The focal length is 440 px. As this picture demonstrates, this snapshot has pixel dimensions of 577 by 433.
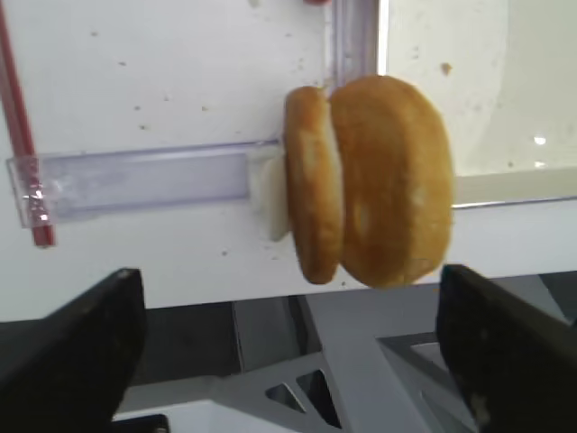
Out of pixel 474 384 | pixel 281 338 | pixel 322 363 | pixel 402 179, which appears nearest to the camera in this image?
pixel 474 384

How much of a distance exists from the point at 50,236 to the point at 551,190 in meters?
0.278

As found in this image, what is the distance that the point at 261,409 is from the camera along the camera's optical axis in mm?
307

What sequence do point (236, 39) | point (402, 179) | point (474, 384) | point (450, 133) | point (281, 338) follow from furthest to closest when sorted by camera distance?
point (281, 338), point (450, 133), point (236, 39), point (402, 179), point (474, 384)

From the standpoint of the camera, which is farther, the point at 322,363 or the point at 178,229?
the point at 322,363

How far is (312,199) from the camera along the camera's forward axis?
0.523 ft

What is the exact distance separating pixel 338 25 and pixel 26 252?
0.698 feet

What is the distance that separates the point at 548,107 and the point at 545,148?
0.023 metres

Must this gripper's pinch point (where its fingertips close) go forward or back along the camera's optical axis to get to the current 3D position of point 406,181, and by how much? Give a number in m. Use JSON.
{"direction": "forward", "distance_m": 0.041}

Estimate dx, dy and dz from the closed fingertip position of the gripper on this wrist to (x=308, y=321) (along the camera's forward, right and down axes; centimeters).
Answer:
(43.4, 2.3, 13.0)

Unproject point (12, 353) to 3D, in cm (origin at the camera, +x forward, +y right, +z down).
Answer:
(7.5, -4.7, 2.6)

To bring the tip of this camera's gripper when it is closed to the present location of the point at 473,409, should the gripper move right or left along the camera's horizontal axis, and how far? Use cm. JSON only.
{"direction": "right", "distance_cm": 4.1}

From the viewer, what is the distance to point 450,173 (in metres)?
0.160

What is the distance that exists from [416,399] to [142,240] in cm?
32.5

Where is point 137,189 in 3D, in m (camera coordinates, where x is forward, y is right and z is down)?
(0.246, -0.085, -0.003)

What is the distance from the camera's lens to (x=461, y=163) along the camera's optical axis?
25.3cm

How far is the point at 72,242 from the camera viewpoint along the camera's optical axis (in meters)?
0.253

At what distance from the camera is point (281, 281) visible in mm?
272

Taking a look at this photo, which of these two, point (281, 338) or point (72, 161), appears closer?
point (72, 161)

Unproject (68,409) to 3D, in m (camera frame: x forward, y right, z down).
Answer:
(0.079, -0.039, 0.038)

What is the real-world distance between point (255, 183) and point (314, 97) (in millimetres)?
52

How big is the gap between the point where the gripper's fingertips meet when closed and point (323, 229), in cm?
4.4

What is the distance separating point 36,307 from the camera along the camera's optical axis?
0.265m

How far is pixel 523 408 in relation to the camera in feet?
0.270

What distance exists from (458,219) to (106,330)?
223 millimetres

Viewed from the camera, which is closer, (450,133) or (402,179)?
(402,179)

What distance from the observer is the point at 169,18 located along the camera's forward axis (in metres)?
0.220
